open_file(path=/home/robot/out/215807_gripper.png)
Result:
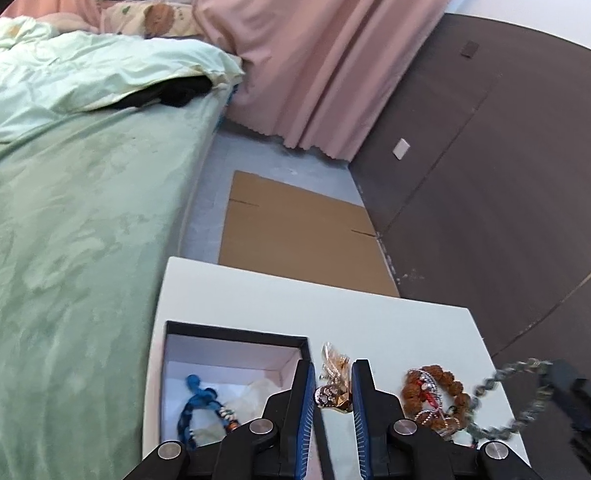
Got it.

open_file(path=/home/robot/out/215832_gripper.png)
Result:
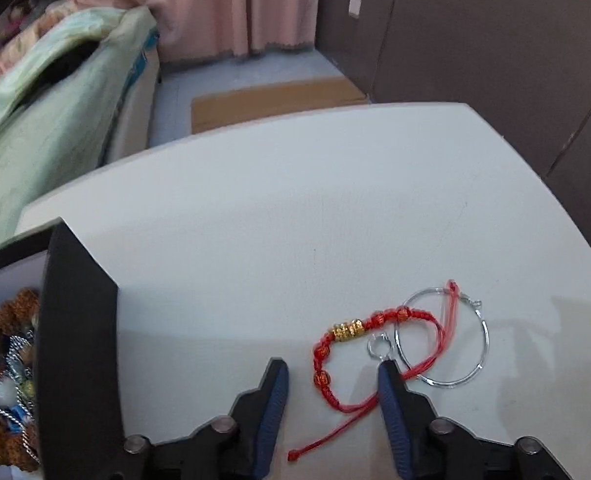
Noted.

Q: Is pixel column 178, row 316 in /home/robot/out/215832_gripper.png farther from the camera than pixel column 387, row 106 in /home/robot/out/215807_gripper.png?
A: No
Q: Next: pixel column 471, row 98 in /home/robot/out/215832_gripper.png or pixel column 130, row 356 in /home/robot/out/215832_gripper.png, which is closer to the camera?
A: pixel column 130, row 356 in /home/robot/out/215832_gripper.png
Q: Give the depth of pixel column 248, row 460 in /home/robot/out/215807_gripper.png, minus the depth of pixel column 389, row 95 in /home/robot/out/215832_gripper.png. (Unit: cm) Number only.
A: -90.8
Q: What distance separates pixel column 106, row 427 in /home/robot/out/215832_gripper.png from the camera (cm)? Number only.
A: 8.8
